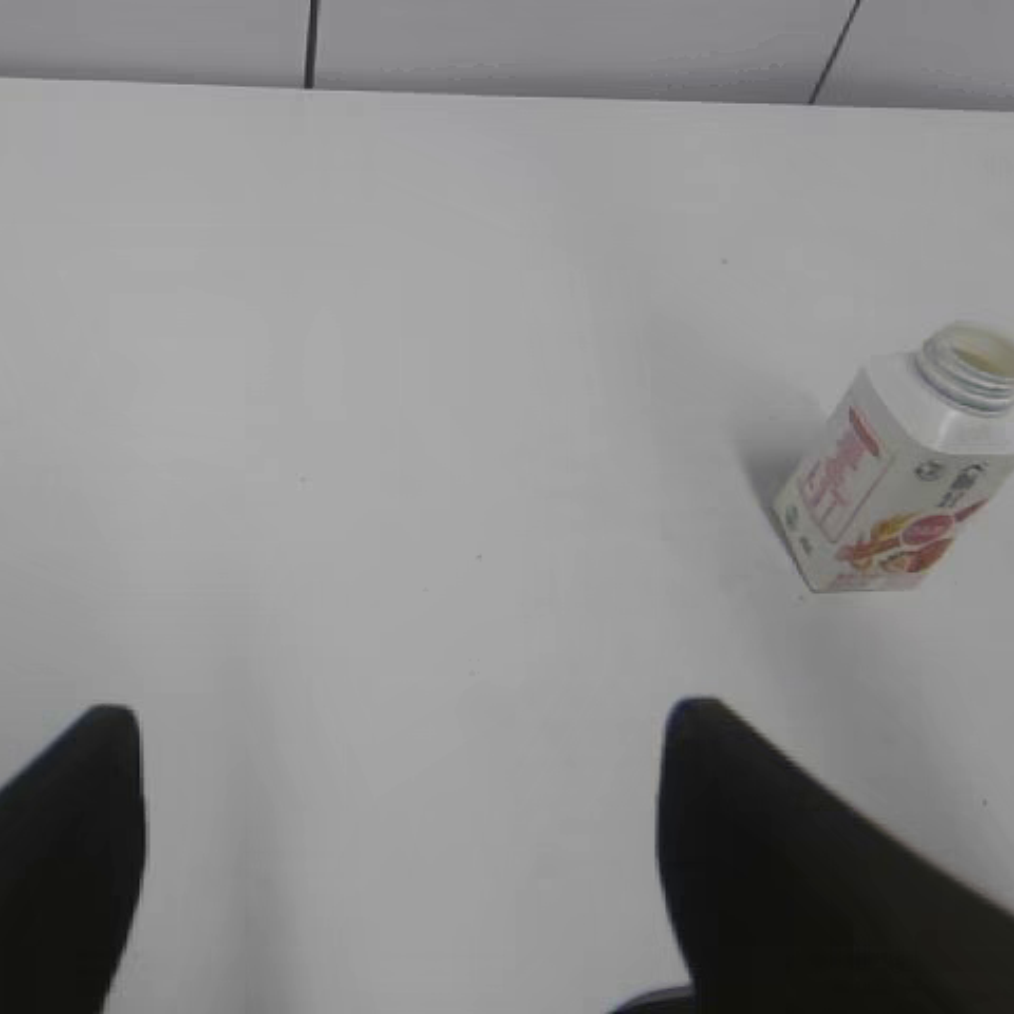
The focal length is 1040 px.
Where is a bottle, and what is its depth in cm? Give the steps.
Location: (905, 463)
Opposite edges: (804, 580), (1009, 334)
Apparent size = √((1009 − 804)² + (580 − 334)²) = 320 px
Actual size ≈ 12.9 cm
Depth = focal length × actual size ÷ apparent size = 1040 × 12.9 ÷ 320 = 41.9 cm
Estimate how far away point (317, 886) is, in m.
0.35
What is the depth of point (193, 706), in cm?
39.0
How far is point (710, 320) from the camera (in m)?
0.59
